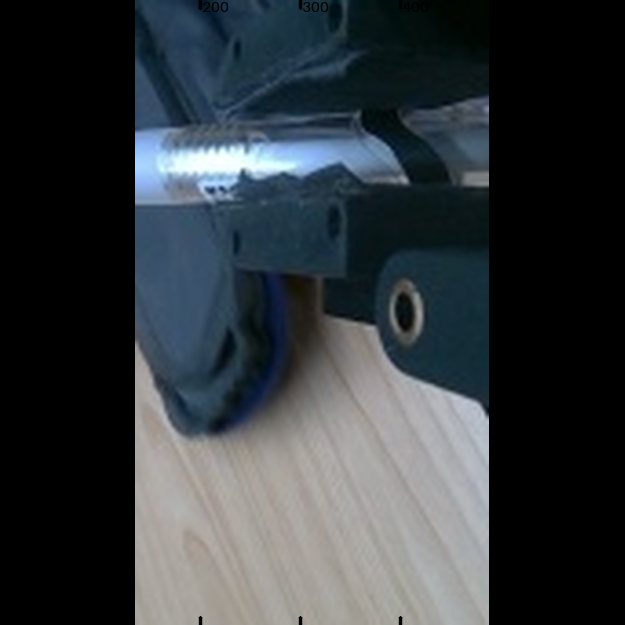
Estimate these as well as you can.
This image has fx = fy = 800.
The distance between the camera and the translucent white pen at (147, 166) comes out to 11.3 cm.
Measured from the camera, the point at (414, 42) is 7.5 cm away.
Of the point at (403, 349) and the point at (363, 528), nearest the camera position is the point at (403, 349).
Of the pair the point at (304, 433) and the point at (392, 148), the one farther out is the point at (304, 433).
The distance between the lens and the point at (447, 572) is 21.4 cm.
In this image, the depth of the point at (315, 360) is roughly 24.3 cm.
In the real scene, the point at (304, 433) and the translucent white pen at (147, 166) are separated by 14.8 cm, point to point.
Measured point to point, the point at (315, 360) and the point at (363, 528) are 4.9 cm apart.
